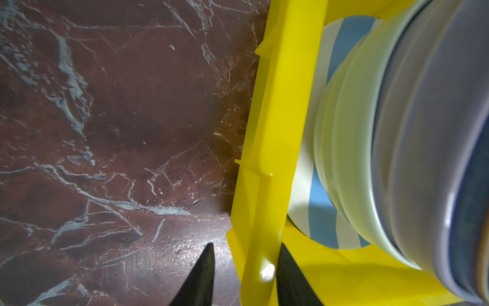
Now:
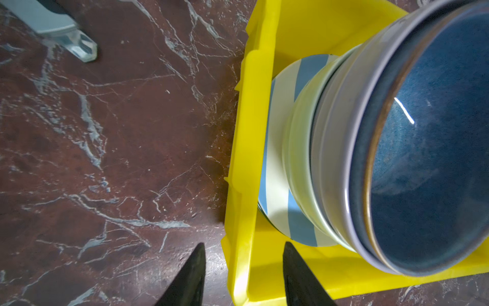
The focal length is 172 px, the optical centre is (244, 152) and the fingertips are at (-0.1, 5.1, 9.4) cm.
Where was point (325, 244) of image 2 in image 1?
[349, 247]
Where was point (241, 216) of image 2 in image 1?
[269, 204]
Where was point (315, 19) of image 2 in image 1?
out of view
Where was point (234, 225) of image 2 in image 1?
[249, 216]
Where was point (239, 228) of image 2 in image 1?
[265, 218]
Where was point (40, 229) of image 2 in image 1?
[3, 204]
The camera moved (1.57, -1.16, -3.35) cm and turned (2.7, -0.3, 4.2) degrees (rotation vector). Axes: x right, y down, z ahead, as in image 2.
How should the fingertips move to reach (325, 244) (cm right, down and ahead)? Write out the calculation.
In image 1: (349, 247)
Lens distortion: small
Corrected for the turn = (349, 247) rotated by (-2.7, 0.3, -4.2) degrees = (360, 250)
Parallax in x = 360 - 325 = 35 px
Pixels from centre = 360 - 244 = 116 px
Depth = (focal length · move right - pixels from centre · move ahead) / parallax = (172 · 1.57 - 116 · (-3.35)) / 35 = (270.04 - (-388.6)) / 35 = 658.64 / 35 = 18.8 cm
Right of the camera ≈ 9.0 cm
Down from the camera ≈ 9.4 cm
From the fingertips = (right, down, depth) - fingertips = (9.0, 9.4, 18.8) - (-0.1, 5.1, 9.4) = (9.1, 4.3, 9.4) cm
Is that point where the fingertips would close? no
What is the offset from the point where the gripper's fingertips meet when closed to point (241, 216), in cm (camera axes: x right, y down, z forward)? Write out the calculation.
In image 1: (269, 204)
Lens distortion: small
Corrected for the turn = (269, 204) rotated by (-2.7, 0.3, -4.2) degrees = (274, 211)
Parallax in x = 274 - 241 = 33 px
Pixels from centre = 274 - 244 = 30 px
Depth = (focal length · move right - pixels from centre · move ahead) / parallax = (172 · 1.57 - 30 · (-3.35)) / 33 = (270.04 - (-100.5)) / 33 = 370.54 / 33 = 11.2 cm
Right of the camera ≈ -0.2 cm
Down from the camera ≈ 3.9 cm
From the fingertips = (right, down, depth) - fingertips = (-0.2, 3.9, 11.2) - (-0.1, 5.1, 9.4) = (-0.1, -1.2, 1.8) cm
Is that point where the fingertips would close? no
